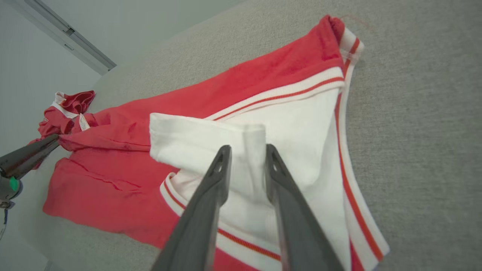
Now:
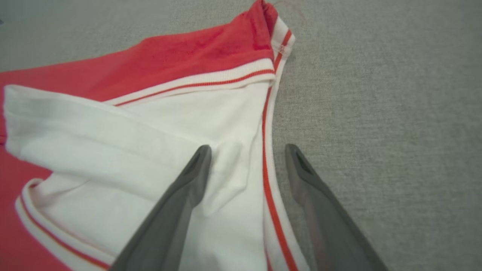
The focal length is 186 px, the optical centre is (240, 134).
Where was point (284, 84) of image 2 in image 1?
[354, 87]
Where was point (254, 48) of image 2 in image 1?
[323, 59]
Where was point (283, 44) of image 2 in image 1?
[351, 52]
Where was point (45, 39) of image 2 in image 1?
[154, 74]
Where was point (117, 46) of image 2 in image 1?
[207, 73]
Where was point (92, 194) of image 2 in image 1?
hidden
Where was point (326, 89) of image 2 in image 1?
[398, 86]
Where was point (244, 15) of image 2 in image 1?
[312, 33]
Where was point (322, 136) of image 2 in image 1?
[397, 132]
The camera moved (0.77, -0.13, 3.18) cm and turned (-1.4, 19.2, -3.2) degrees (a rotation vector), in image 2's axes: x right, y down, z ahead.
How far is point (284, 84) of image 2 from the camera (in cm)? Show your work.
In image 1: (354, 87)
Lens distortion: small
Without the rotation = (354, 87) rotated by (1.4, -19.2, 3.2) degrees = (283, 93)
Shift in y = 93 - 84 = 9 px, too small to triangulate
Depth by eye ≈ 12.9 cm
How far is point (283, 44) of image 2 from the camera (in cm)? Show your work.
In image 1: (351, 52)
Lens distortion: small
Without the rotation = (351, 52) rotated by (1.4, -19.2, 3.2) degrees = (283, 61)
Shift in y = 61 - 44 = 17 px
Pixels from centre = 61 - 134 = -73 px
Depth = (focal length × move down - pixels from centre × move ahead) / shift = (186 × (-0.13) - (-73) × 3.18) / 17 = (-24.18 - (-232.14)) / 17 = 207.96 / 17 = 12.2 cm
